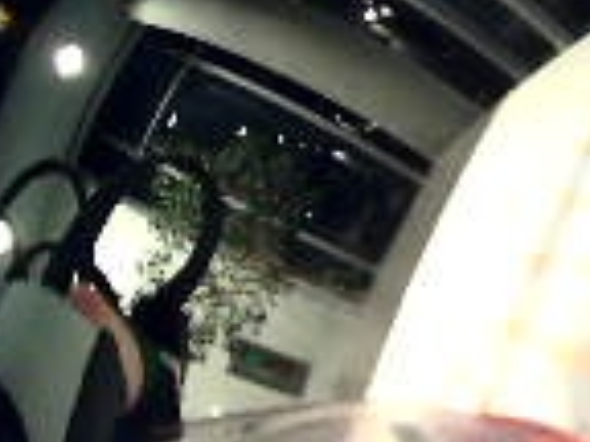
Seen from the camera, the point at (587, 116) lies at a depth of 24.0 centimetres.
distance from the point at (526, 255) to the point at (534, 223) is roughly 3.5 centimetres
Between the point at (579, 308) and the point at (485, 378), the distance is 9.9 centimetres.
